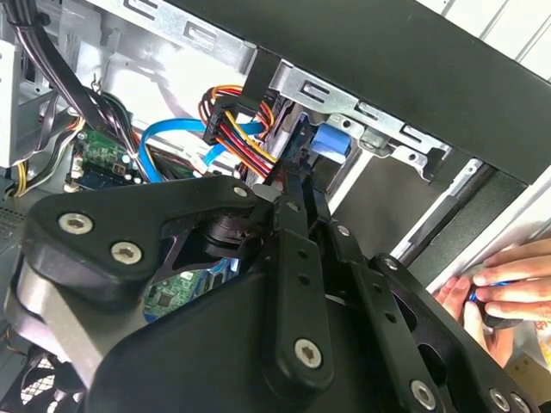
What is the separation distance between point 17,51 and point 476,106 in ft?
0.603

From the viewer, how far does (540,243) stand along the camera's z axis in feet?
1.184

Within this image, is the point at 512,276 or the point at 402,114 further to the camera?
the point at 512,276

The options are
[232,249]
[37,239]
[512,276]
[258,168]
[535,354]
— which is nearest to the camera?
[37,239]

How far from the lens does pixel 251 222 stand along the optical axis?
0.371ft

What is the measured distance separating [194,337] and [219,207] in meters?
0.043

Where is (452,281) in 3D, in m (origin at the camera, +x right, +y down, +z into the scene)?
(0.215, 0.093, 0.409)

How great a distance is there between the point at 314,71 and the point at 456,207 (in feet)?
0.300

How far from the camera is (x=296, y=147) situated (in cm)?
16.7

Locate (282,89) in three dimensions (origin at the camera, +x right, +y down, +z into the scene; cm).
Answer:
(0.4, -4.5, 13.3)

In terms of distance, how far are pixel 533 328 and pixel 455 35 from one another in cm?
61.2

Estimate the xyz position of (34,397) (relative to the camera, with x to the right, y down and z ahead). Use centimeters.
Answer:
(-22.9, 18.5, 32.4)

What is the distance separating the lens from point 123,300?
0.221ft

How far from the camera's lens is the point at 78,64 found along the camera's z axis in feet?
0.770

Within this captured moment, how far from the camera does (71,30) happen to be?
0.222 metres

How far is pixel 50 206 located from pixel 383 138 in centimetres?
13.2

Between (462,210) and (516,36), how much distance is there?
0.210 m

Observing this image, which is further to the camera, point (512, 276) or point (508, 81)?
point (512, 276)

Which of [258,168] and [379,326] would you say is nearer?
[379,326]

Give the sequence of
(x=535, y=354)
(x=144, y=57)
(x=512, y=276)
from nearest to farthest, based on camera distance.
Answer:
(x=144, y=57) < (x=512, y=276) < (x=535, y=354)

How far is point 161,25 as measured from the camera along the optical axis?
12.1cm

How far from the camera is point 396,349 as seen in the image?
0.073m

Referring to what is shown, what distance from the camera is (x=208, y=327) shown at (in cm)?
6.7
